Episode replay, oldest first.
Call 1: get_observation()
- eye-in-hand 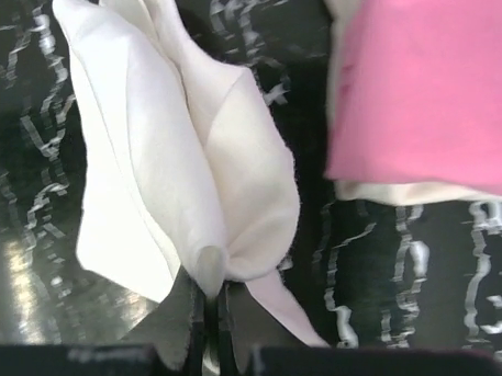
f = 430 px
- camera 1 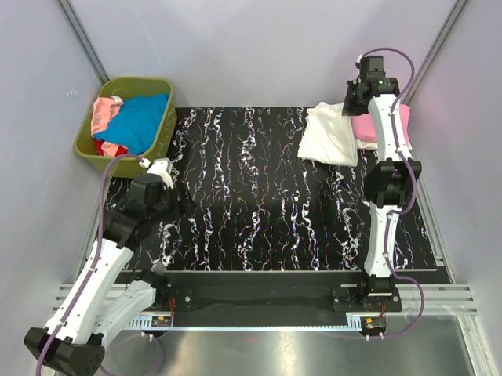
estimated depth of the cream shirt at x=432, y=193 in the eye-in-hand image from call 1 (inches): 11.5
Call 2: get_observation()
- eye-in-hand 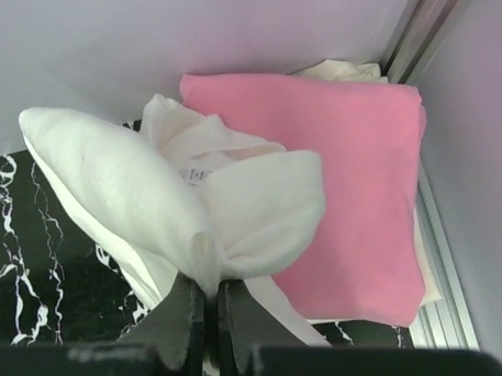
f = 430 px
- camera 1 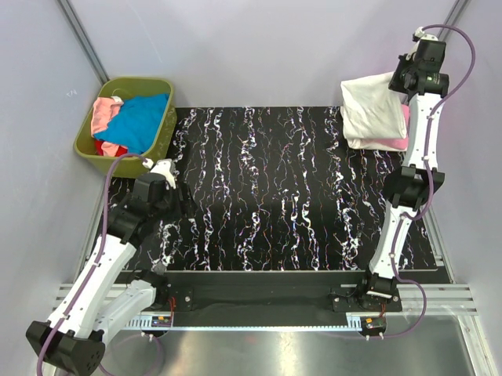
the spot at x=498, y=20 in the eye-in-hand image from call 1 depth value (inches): 9.5
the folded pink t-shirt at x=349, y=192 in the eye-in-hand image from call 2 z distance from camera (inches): 14.8
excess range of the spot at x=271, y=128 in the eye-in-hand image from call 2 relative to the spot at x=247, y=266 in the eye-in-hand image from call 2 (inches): 10.3
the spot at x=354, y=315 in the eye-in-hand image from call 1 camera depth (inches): 13.1
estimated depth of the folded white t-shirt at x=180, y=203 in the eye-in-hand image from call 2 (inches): 5.0
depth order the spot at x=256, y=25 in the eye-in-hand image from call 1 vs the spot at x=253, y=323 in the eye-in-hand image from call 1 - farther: spot at x=256, y=25 in the eye-in-hand image from call 1
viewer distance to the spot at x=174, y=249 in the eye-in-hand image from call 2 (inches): 4.7
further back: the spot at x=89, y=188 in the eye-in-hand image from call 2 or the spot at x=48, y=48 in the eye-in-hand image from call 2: spot at x=48, y=48 in the eye-in-hand image from call 2
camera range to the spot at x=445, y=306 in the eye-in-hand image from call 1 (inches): 12.8
